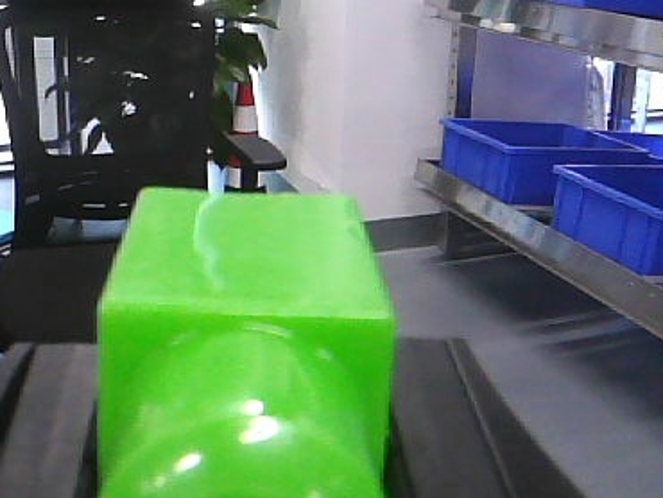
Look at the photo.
Question: Estimate the true distance between the point at (398, 58) and the point at (529, 20). Answer in a sentence.
Answer: The vector from the point at (398, 58) to the point at (529, 20) has a length of 0.53m.

Question: Which sits further from the lens, the point at (378, 489) or the point at (508, 292)? Answer in a sentence.
Answer: Of the point at (508, 292) and the point at (378, 489), the one sitting further away is the point at (508, 292).

Question: Check whether the distance from the camera to the point at (529, 20) exceeds 3m.
Answer: no

